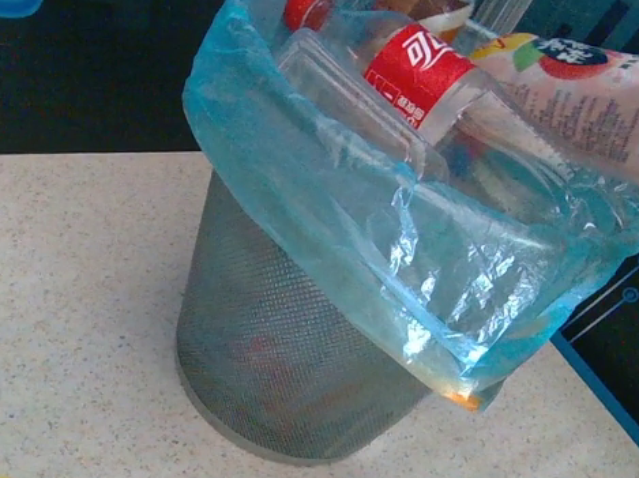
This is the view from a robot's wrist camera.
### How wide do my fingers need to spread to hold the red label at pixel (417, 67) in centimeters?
4.3

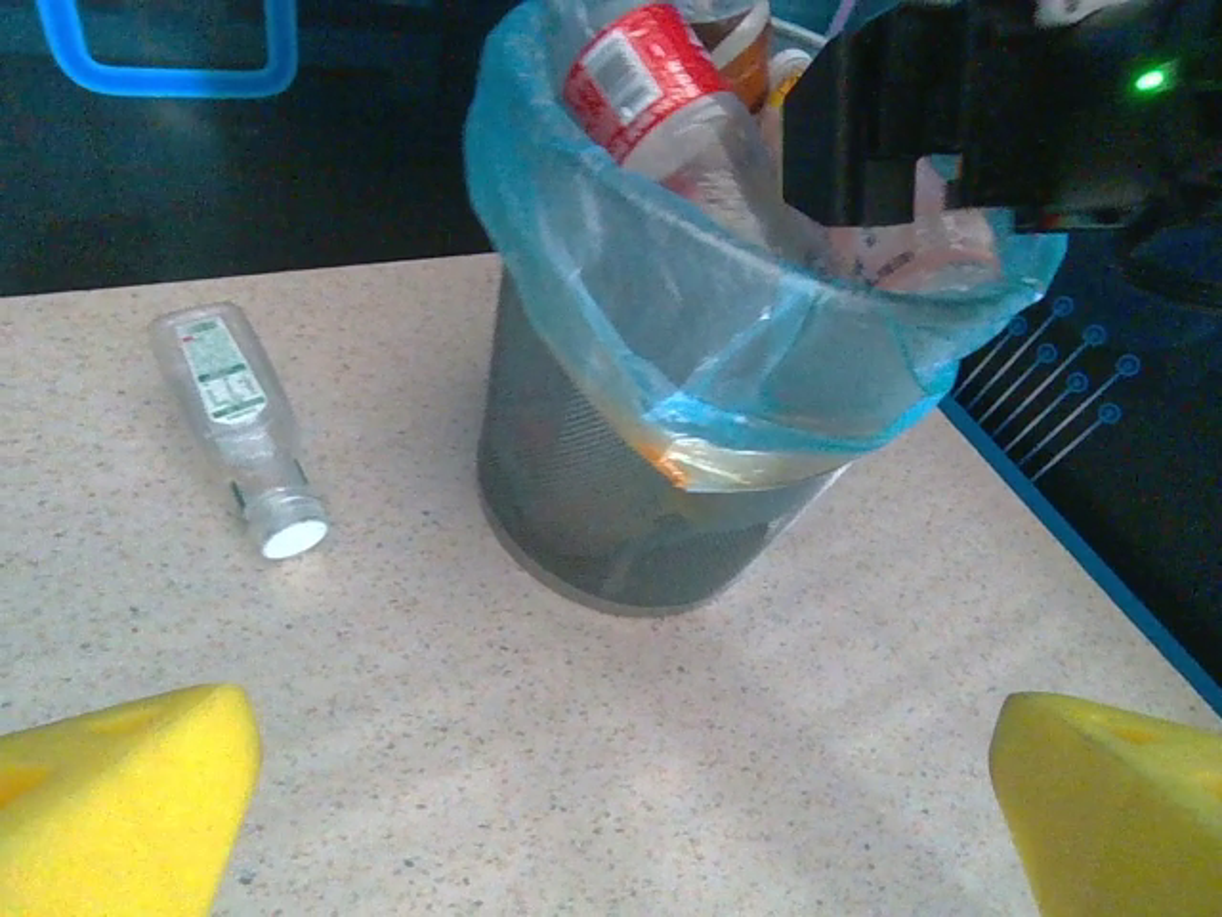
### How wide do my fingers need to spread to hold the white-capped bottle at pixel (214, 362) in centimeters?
5.3

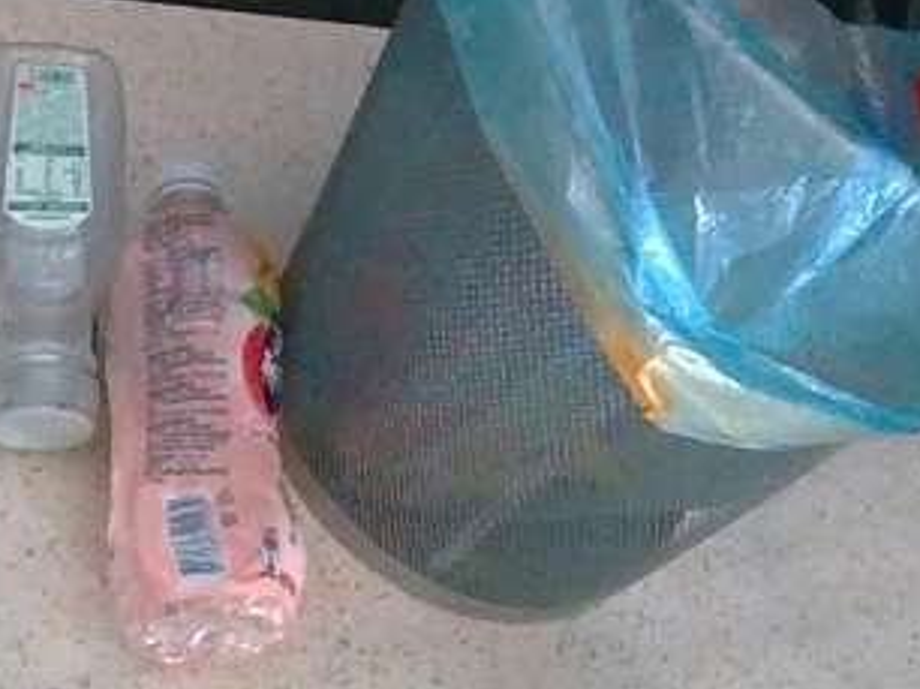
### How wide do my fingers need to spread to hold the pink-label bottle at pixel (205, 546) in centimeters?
5.8

